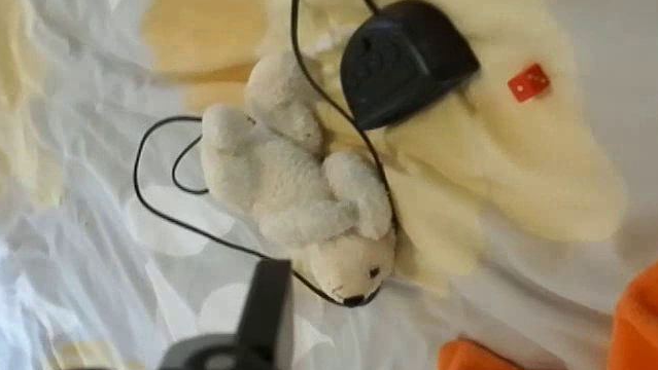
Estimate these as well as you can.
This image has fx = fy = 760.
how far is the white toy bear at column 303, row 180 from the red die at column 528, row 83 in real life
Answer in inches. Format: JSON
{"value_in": 6.9}
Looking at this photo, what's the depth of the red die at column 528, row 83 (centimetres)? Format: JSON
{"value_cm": 42.2}
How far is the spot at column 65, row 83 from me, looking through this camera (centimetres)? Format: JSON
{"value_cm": 85.3}
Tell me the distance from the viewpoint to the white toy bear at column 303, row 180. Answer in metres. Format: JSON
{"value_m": 0.526}
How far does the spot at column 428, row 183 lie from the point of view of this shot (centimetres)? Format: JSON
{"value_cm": 49.6}
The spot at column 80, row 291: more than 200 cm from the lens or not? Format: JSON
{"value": false}
